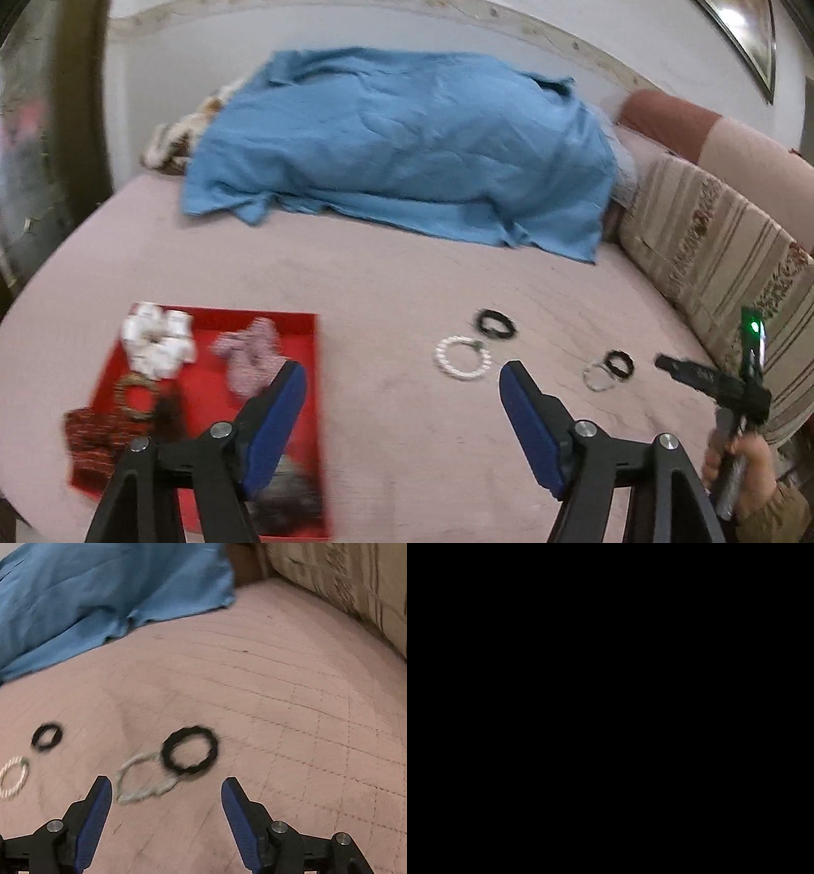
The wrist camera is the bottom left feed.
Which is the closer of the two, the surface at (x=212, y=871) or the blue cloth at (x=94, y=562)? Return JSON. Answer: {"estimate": "surface at (x=212, y=871)"}
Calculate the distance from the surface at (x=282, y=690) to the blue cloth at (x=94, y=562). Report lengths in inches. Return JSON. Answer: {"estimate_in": 17.6}
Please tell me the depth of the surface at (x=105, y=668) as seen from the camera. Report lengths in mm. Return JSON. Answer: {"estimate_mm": 369}
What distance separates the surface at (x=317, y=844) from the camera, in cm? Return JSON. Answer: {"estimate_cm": 7.0}
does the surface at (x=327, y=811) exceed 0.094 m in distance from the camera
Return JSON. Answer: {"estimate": true}
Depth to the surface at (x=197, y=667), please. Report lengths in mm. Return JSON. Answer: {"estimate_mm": 317}
